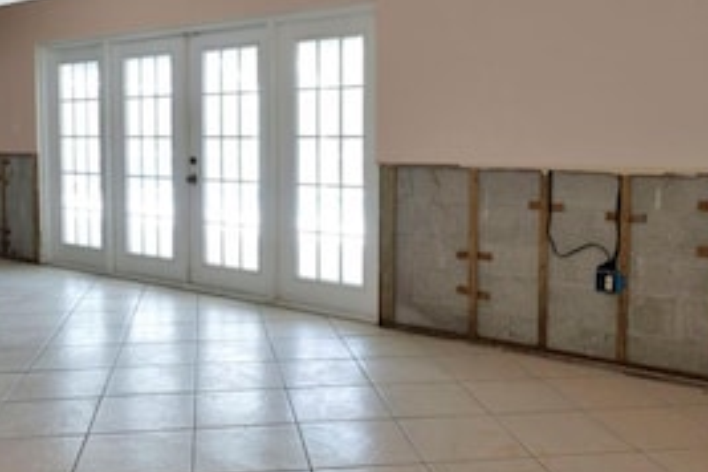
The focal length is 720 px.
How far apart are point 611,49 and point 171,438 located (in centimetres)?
297

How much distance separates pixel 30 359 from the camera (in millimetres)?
4106

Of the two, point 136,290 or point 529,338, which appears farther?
point 136,290

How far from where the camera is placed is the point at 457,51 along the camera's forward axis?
14.5 ft

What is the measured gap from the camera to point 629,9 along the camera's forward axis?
3817mm

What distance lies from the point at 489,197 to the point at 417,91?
2.71 feet

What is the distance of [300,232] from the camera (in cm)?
534

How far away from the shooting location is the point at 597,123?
4.00m

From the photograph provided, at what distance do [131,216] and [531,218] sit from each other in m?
3.79

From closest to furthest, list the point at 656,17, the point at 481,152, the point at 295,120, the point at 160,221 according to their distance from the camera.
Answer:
1. the point at 656,17
2. the point at 481,152
3. the point at 295,120
4. the point at 160,221

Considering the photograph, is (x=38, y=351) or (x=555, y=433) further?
(x=38, y=351)

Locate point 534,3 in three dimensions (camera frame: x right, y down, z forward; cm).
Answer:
(102, -134, 410)

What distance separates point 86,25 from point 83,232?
1.98m

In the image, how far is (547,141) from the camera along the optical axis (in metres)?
4.17

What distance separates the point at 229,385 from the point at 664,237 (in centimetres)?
239

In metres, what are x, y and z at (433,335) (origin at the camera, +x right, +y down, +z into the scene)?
(0.49, 0.62, 4.71)

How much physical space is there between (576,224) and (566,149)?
16.6 inches

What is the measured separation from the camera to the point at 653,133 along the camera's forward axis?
385cm

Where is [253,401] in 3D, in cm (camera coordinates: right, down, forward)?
(-50, 79, 353)

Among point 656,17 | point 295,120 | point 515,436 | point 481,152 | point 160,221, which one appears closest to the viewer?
point 515,436

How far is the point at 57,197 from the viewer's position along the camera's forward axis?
7.06 meters

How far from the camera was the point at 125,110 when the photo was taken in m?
6.32
